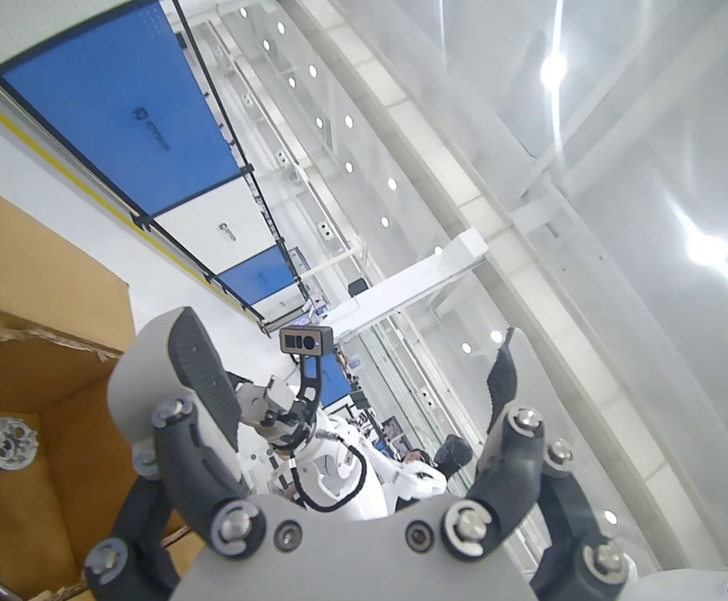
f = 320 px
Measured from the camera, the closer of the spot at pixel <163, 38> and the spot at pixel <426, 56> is the spot at pixel <163, 38>.
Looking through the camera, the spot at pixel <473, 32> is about seven hundred forty centimetres away.
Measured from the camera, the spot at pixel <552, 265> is eight hundred sixty-two centimetres away.
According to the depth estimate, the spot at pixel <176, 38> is one hundred eighty centimetres from the camera.
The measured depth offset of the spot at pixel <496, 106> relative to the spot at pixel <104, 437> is seven hundred sixty-one centimetres.
